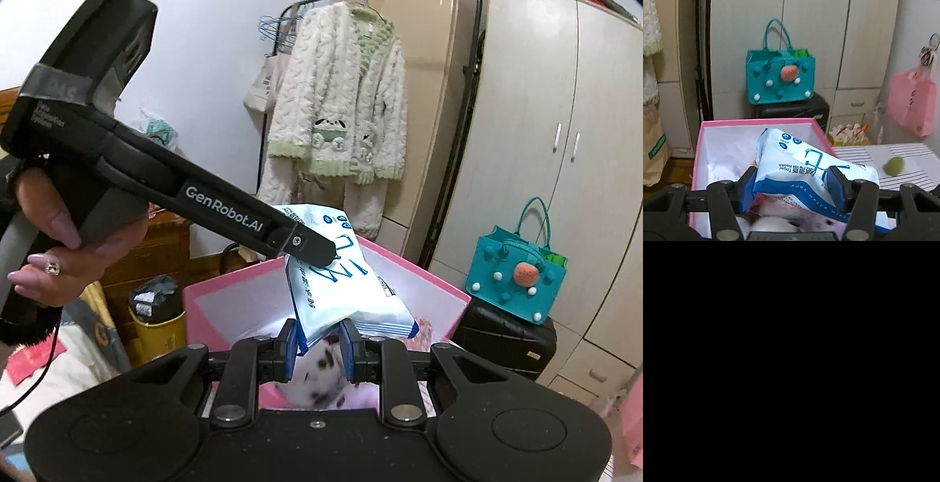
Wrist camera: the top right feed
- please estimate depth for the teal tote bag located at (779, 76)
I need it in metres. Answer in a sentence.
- From the viewpoint of this photo, the teal tote bag located at (779, 76) is 0.917 metres away.
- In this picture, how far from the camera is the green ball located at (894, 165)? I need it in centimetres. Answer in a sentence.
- In camera coordinates, the green ball located at (894, 165) has a depth of 44.6 centimetres.
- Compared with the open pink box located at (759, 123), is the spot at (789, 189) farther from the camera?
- no
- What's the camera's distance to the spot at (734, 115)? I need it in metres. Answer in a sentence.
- The estimated depth of the spot at (734, 115) from the camera is 1.164 metres.
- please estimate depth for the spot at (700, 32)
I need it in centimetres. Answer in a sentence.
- Along the camera's viewing axis, the spot at (700, 32) is 108.6 centimetres out.
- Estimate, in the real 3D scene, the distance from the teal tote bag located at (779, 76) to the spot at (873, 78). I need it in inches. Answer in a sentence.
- Going straight from the teal tote bag located at (779, 76) to the spot at (873, 78) covers 27.6 inches.
